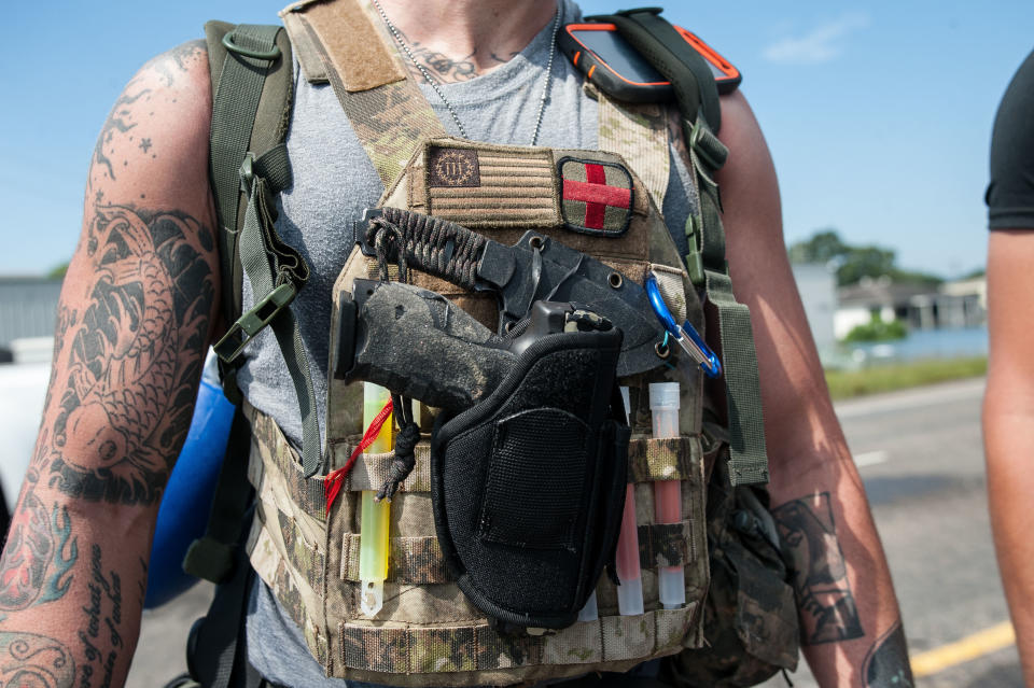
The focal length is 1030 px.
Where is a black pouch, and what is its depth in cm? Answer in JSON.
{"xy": [534, 482], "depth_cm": 61.1}
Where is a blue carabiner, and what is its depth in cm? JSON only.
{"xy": [682, 332], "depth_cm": 70.8}
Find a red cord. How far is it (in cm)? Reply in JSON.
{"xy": [365, 443], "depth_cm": 65.2}
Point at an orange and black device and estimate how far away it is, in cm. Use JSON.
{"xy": [630, 64], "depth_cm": 80.3}
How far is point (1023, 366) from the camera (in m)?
0.823
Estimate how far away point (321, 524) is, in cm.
67.1
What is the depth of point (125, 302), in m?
0.670
